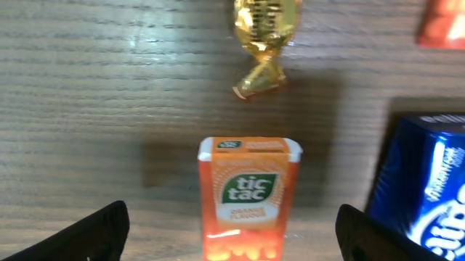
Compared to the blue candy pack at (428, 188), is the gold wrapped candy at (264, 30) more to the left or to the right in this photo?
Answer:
left
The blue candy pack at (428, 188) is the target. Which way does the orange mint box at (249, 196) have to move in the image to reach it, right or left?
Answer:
right
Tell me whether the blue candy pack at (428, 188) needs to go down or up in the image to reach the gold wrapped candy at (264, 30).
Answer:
up
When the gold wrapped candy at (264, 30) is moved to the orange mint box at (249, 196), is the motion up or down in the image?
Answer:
down
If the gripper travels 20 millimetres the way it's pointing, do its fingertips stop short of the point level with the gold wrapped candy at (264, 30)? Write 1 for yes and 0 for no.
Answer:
0
